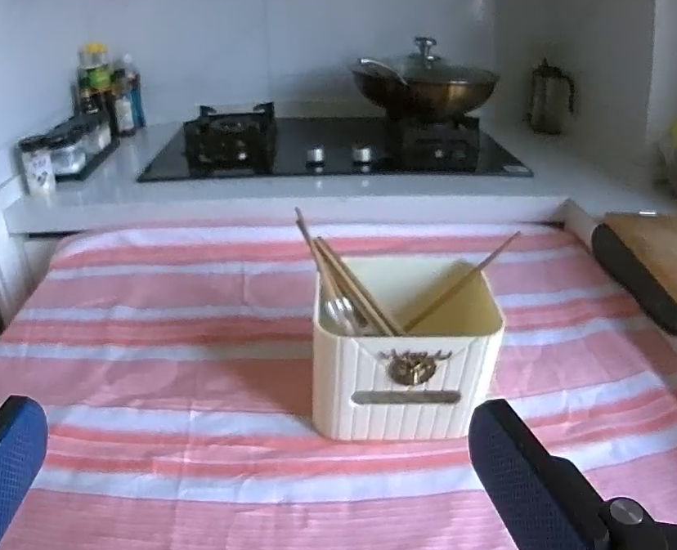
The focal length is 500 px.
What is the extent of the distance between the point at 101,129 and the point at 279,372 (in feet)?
2.651

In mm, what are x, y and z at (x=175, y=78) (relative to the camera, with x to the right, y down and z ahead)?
(-425, -529, 1231)

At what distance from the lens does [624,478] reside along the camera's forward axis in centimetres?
40.3

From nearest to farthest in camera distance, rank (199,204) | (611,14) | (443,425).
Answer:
(443,425) → (199,204) → (611,14)

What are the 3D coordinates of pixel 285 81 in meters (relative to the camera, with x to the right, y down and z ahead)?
(-0.129, -0.512, 1.265)

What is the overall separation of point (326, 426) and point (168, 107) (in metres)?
1.104

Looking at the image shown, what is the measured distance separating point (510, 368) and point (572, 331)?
0.123 m

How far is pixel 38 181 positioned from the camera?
32.31 inches

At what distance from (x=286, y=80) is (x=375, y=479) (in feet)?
3.627

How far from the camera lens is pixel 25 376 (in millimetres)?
495

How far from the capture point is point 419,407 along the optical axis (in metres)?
0.436

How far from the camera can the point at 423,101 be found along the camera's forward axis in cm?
93.8

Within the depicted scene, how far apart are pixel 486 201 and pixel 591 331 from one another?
317 millimetres

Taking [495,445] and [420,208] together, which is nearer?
[495,445]

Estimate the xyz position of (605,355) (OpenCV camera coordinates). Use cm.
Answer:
(32.9, 9.7, 55.0)

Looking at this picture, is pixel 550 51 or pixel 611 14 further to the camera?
pixel 550 51

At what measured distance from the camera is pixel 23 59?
0.809 m

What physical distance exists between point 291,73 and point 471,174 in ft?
1.989

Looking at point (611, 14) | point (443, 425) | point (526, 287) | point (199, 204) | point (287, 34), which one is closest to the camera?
point (443, 425)

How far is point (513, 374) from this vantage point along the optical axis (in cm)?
53.4

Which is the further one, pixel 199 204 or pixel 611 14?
pixel 611 14

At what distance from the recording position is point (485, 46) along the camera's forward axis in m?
1.248

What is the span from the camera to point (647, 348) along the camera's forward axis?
55.0cm
